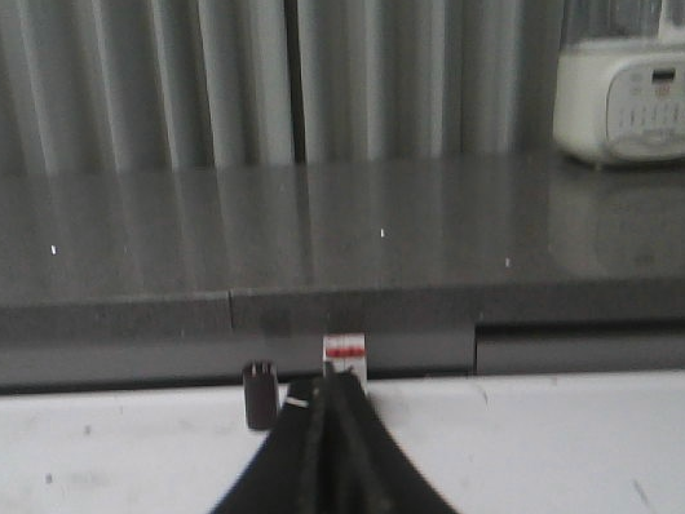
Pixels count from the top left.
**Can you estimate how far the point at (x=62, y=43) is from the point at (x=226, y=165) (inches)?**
Approximately 14.2 inches.

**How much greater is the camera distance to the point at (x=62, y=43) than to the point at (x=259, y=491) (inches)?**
by 41.4 inches

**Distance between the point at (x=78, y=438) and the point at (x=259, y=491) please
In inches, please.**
Looks like 20.7 inches.

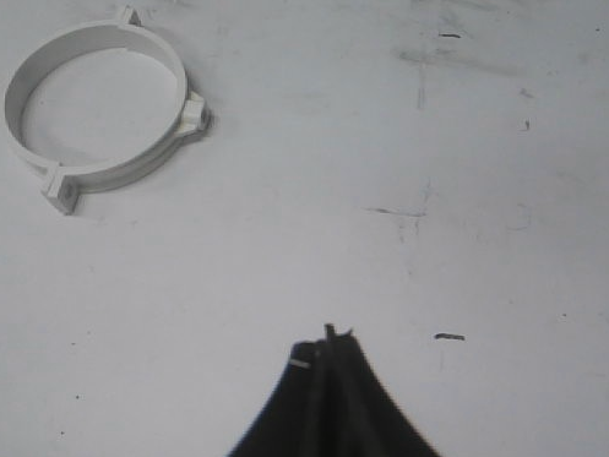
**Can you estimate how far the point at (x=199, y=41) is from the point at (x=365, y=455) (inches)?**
Approximately 15.6 inches.

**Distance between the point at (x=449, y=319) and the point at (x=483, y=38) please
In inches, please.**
Looks like 8.1 inches.

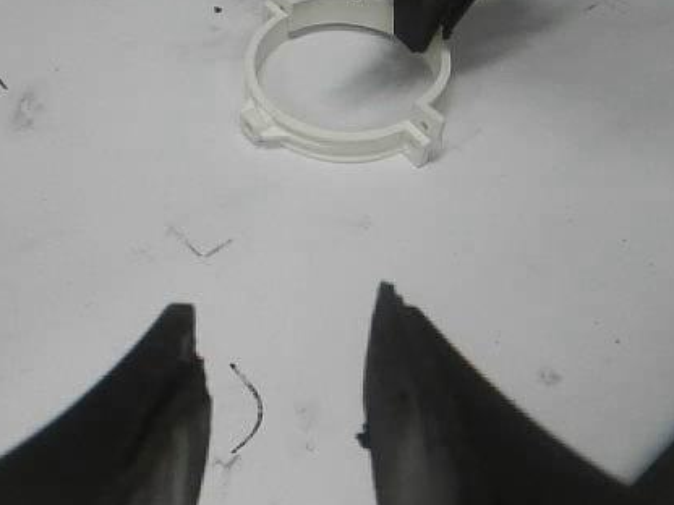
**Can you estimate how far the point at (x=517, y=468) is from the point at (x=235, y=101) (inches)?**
Approximately 16.3 inches.

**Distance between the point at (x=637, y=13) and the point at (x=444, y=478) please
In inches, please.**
Looks like 20.6 inches.

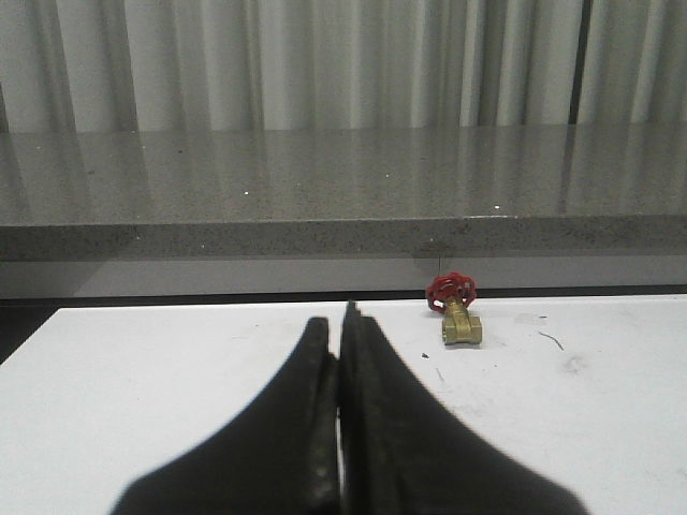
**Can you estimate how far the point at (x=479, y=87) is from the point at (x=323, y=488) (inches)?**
Approximately 46.0 inches.

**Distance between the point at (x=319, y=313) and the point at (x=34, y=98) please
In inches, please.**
Looks like 37.2 inches.

